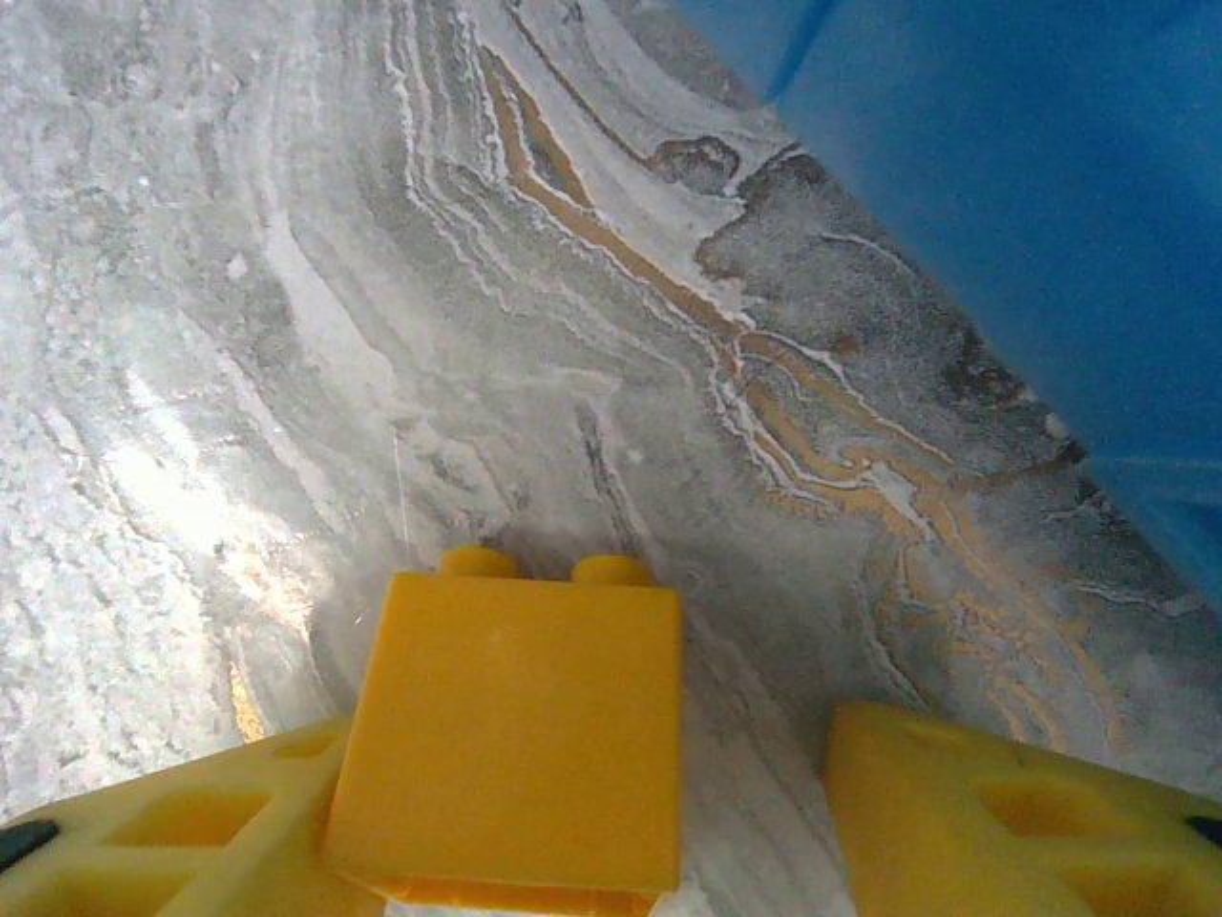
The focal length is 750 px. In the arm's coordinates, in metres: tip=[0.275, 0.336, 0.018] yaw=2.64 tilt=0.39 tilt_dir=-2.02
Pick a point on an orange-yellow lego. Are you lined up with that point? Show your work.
Orange-yellow lego: pixel (506, 734)
Spot straight below the gripper: (622, 741)
Error right in the picture ≈ -0.011 m
Error up in the picture ≈ 0.010 m
Picture right, in the arm's axes = (cos(yaw), sin(yaw)) = (cos(2.64), sin(2.64)) = (-0.877, 0.481)
Picture up, in the arm's axes = (-sin(yaw), cos(yaw)) = (-0.481, -0.877)
Move = error right · picture right + error up · picture up = -0.011 · (-0.877, 0.481) + 0.010 · (-0.481, -0.877) = (0.005, -0.014) m
New position = tip + move = (0.275, 0.336) + (0.005, -0.014) = (0.280, 0.322) m
Distance to move = √(0.005² + (-0.014)²) = 0.015 m
Lined up (within 0.02 m)? 0.015 < 0.02, so yes
